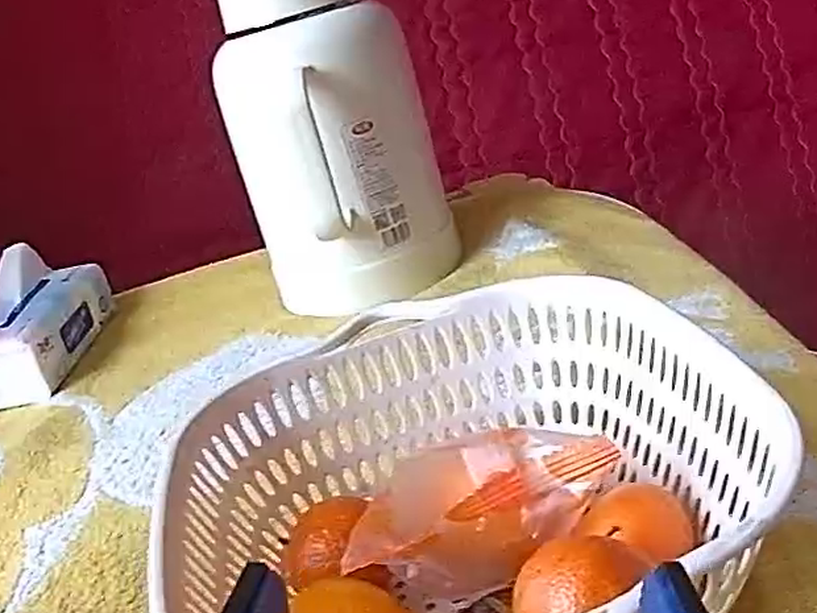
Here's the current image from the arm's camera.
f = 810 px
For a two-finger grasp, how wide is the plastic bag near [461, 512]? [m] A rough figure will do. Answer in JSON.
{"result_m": 0.04}
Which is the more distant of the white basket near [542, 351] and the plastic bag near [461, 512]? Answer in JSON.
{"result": "white basket"}
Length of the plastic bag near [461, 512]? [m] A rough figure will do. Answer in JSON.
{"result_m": 0.08}
